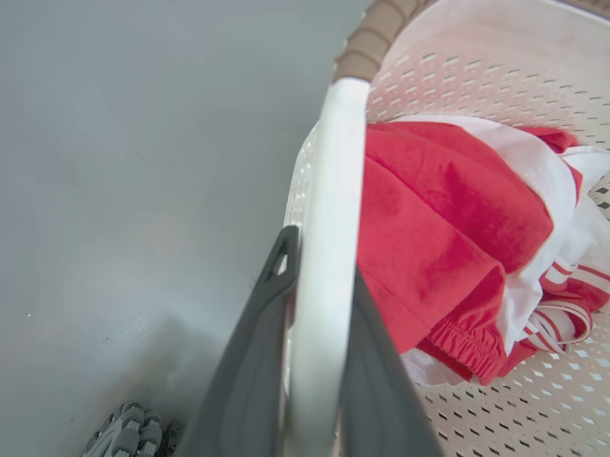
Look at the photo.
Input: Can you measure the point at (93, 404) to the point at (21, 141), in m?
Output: 0.186 m
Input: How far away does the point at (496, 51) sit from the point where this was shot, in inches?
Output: 4.9 in
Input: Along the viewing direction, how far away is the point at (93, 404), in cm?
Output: 21.6 cm
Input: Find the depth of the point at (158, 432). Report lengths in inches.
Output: 8.0 in
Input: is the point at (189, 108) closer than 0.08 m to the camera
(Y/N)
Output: N
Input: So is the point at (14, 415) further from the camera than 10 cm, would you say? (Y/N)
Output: Y
